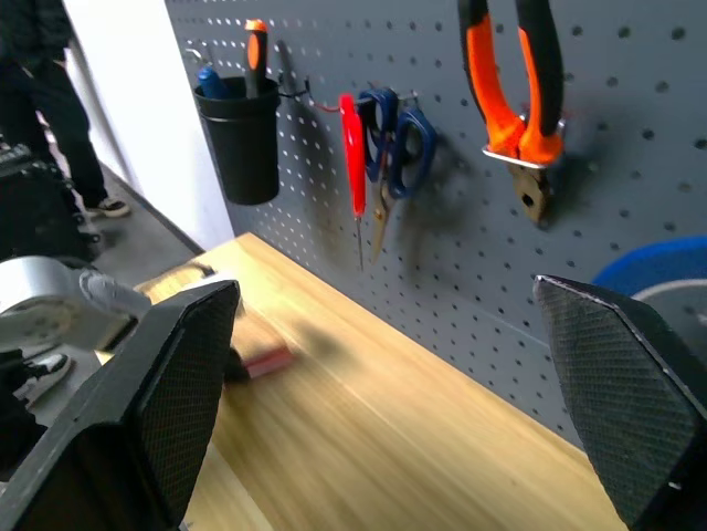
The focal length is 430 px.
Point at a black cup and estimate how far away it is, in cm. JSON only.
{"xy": [241, 124], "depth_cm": 41.1}
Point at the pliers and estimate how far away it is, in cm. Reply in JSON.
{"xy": [528, 144], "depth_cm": 23.9}
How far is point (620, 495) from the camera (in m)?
0.073
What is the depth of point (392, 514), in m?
0.353
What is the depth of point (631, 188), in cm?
25.1
